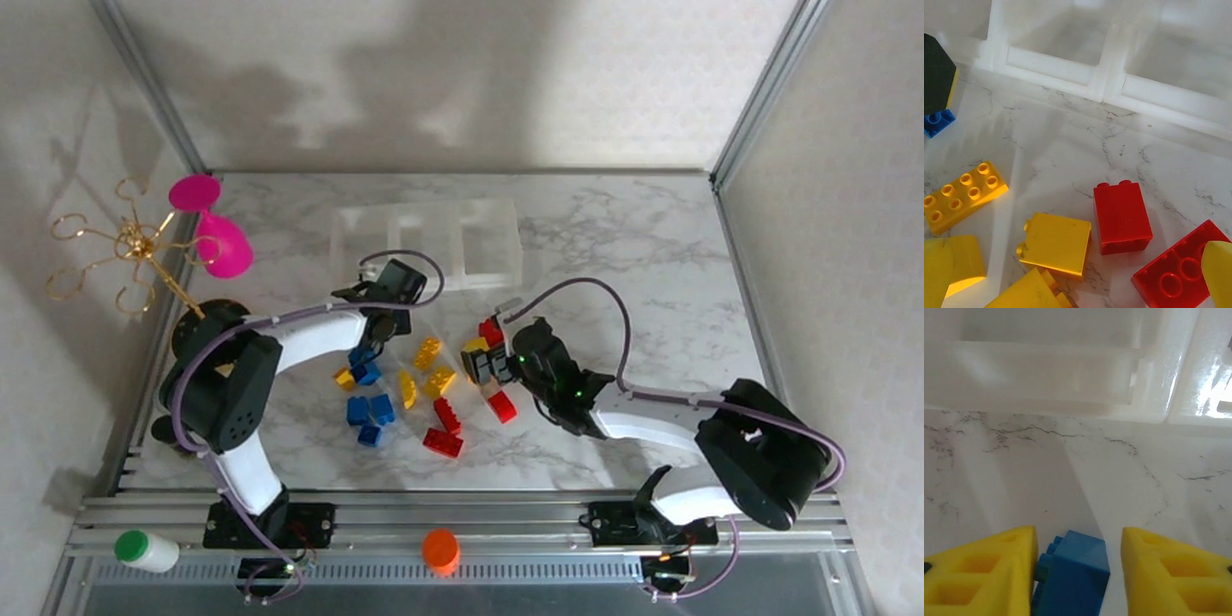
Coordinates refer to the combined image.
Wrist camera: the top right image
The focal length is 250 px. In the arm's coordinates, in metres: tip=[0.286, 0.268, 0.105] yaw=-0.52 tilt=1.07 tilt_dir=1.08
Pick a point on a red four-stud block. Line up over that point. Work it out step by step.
Red four-stud block: at (1121, 214)
Going straight down, the gripper lands at: (1086, 293)
Gap right in the picture ≈ 0.024 m
Gap up in the picture ≈ 0.040 m
Picture right, in the arm's axes = (cos(yaw), sin(yaw)) = (cos(-0.52), sin(-0.52)) = (0.868, -0.497)
Picture up, in the arm's axes = (-sin(yaw), cos(yaw)) = (0.497, 0.868)
Move = gap right × picture right + gap up × picture up = 0.024 × (0.868, -0.497) + 0.040 × (0.497, 0.868) = (0.041, 0.023) m
Goal = tip + move = (0.286, 0.268) + (0.041, 0.023) = (0.327, 0.291) m
Distance to move = √(0.041² + 0.023²) = 0.047 m
Lined up before moving (within 0.02 m)? 0.047 ≥ 0.02, so no
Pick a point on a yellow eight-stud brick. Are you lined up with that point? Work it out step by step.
Yellow eight-stud brick: at (964, 193)
Going straight down, the gripper lands at: (1086, 293)
Gap right in the picture ≈ -0.097 m
Gap up in the picture ≈ 0.070 m
Picture right, in the arm's axes = (cos(yaw), sin(yaw)) = (cos(-0.52), sin(-0.52)) = (0.868, -0.497)
Picture up, in the arm's axes = (-sin(yaw), cos(yaw)) = (0.497, 0.868)
Move = gap right × picture right + gap up × picture up = -0.097 × (0.868, -0.497) + 0.070 × (0.497, 0.868) = (-0.049, 0.109) m
Goal = tip + move = (0.286, 0.268) + (-0.049, 0.109) = (0.237, 0.377) m
Distance to move = √((-0.049)² + 0.109²) = 0.120 m
Lined up (within 0.02 m)? 0.120 ≥ 0.02, so no
